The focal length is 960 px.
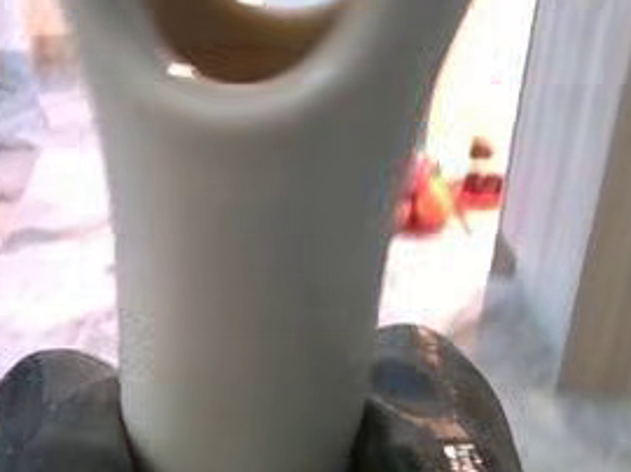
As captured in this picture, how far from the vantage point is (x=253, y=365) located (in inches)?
2.76

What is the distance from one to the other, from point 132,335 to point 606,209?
4.315 ft

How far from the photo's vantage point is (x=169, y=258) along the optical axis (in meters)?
0.07

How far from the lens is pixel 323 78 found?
2.44 inches

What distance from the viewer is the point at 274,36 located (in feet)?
0.22

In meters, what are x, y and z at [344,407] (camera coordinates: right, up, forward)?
(0.002, -0.014, 0.076)

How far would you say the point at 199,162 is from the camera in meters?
0.06

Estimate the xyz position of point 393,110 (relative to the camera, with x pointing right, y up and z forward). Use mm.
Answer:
(5, 8, 63)

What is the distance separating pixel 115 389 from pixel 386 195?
3.3 cm

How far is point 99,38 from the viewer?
2.46 inches

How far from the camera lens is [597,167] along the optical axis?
1.35 m

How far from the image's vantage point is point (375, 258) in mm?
70

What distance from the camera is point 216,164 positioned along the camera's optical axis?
0.06m

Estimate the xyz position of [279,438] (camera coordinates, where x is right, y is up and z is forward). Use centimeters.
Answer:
(-0.3, -1.6, 7.4)

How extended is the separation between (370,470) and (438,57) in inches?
1.28
